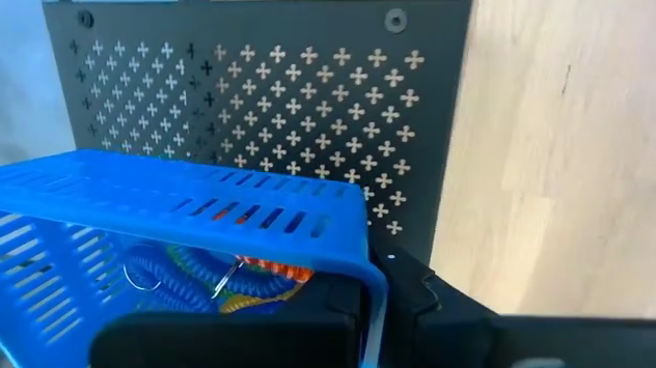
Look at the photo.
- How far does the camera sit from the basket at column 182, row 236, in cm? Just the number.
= 8.5
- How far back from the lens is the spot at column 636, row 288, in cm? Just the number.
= 28.3
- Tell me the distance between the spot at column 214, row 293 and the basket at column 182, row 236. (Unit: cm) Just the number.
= 9.2
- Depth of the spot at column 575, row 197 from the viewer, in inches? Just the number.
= 10.9
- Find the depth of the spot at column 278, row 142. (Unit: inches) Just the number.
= 6.7
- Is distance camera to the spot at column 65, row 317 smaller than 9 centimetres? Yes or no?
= no
